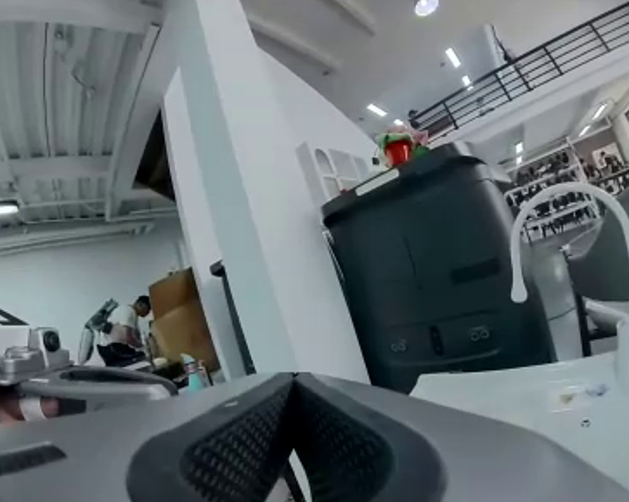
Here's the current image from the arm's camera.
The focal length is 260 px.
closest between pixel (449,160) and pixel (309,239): pixel (449,160)
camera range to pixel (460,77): 16.2 feet
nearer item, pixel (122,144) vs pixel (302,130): pixel (122,144)
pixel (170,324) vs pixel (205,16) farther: pixel (170,324)
